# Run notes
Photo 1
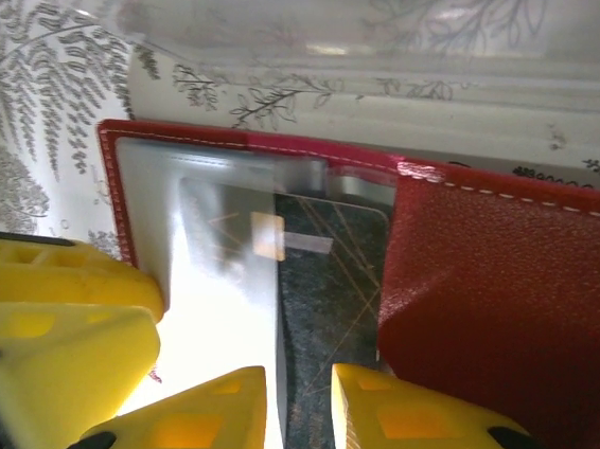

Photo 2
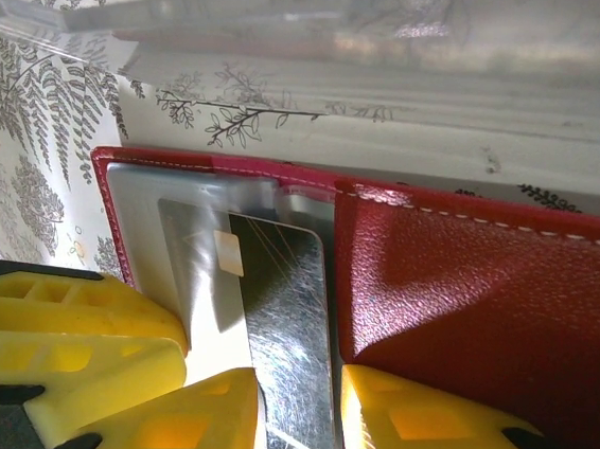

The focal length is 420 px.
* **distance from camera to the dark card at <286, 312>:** 0.099 m.
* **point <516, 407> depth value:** 0.072 m.
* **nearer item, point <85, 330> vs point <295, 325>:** Point <295, 325>.
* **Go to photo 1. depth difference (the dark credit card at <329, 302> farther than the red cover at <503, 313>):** 0.021 m.
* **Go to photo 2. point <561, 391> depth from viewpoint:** 0.066 m.
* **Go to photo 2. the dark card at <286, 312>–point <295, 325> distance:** 0.004 m.
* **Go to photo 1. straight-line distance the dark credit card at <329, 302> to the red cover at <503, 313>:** 0.036 m.
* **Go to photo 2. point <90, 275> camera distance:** 0.138 m.
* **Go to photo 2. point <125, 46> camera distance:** 0.119 m.
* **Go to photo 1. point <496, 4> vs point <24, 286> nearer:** Point <496, 4>.
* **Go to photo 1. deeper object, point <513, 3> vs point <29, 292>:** Point <29, 292>.
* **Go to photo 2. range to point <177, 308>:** 0.130 m.
